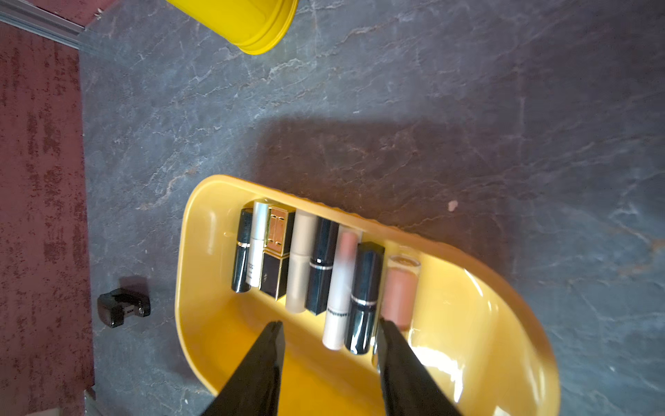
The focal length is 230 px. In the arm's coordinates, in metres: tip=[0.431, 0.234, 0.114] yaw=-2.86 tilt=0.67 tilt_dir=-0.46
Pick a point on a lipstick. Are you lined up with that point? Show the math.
Lipstick: at (370, 252)
Where the gripper would land if lowered straight down: (385, 279)
Gap right in the picture ≈ -0.011 m
Gap up in the picture ≈ 0.017 m
Picture right, in the arm's axes = (cos(yaw), sin(yaw)) = (cos(-2.86), sin(-2.86)) = (-0.961, -0.278)
Picture up, in the arm's axes = (-sin(yaw), cos(yaw)) = (0.278, -0.961)
Move = gap right * picture right + gap up * picture up = -0.011 * (-0.961, -0.278) + 0.017 * (0.278, -0.961) = (0.015, -0.013) m
New position = tip + move = (0.431, 0.234) + (0.015, -0.013) = (0.446, 0.221) m
Distance to move = sqrt(0.015^2 + (-0.013)^2) = 0.01985 m
Lined up (within 0.02 m)? 0.01985 < 0.02, so yes
